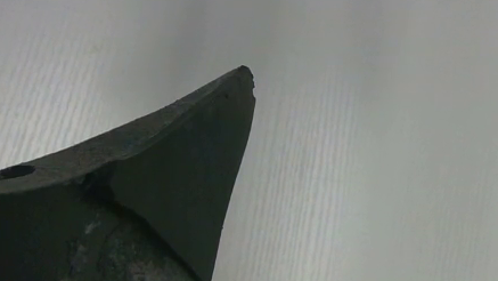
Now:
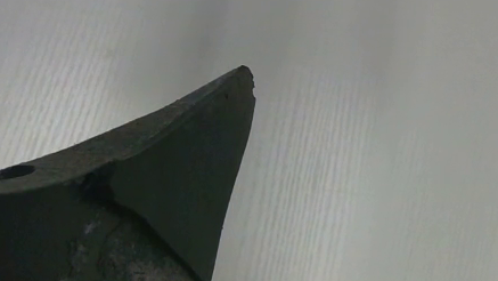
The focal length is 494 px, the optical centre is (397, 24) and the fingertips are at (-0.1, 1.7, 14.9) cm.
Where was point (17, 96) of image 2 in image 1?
[4, 93]
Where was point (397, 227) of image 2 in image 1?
[385, 215]
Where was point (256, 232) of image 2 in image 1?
[245, 220]
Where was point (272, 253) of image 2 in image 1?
[262, 240]
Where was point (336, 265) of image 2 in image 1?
[325, 252]
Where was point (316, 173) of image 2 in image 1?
[303, 162]
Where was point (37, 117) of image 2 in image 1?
[24, 113]
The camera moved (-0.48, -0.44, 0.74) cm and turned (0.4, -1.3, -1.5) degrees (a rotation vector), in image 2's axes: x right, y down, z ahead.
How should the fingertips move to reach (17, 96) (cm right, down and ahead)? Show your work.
Match in image 1: (4, 93)
Lens distortion: small
With the camera's turn undone = (4, 93) rotated by (-0.4, 1.3, 1.5) degrees = (20, 85)
Parallax in y = 85 - 96 = -11 px
Pixels from centre = 85 - 24 = 61 px
Depth = (focal length * move down - pixels from centre * move ahead) / parallax = (494 * (-0.44) - 61 * 0.74) / (-11) = (-217.36 - 45.14) / (-11) = -262.5 / (-11) = 23.9 cm
Right of the camera ≈ -18.7 cm
Down from the camera ≈ 3.5 cm
From the fingertips = (right, down, depth) - fingertips = (-18.7, 3.5, 23.9) - (-0.1, 1.7, 14.9) = (-18.6, 1.8, 9.0) cm
Between the fingers? no
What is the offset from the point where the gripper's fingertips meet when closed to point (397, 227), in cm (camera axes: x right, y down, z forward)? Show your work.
Match in image 1: (385, 215)
Lens distortion: small, but there's too little parallax to triangulate reliably
Depth ≈ 33.0 cm
Right of the camera = (x - centre x) * depth / focal length = (397 - 397) * 33.0 / 494 = 0.0 cm
Down from the camera = (y - centre y) * depth / focal length = (227 - 24) * 33.0 / 494 = 13.6 cm
From the fingertips = (right, down, depth) - fingertips = (0.0, 13.6, 33.0) - (-0.1, 1.7, 14.9) = (0.1, 11.9, 18.1) cm
Between the fingers? no
